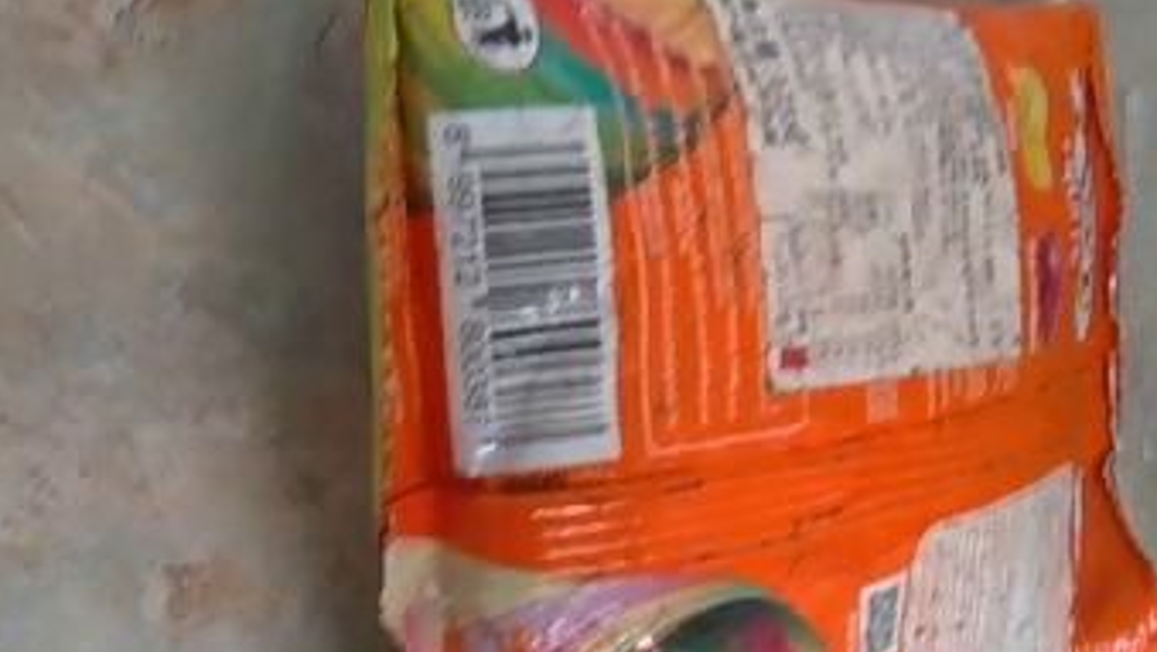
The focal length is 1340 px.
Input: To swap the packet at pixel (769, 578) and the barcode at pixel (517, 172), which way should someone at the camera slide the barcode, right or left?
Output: right
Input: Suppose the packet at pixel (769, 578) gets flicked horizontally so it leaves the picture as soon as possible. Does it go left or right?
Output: right
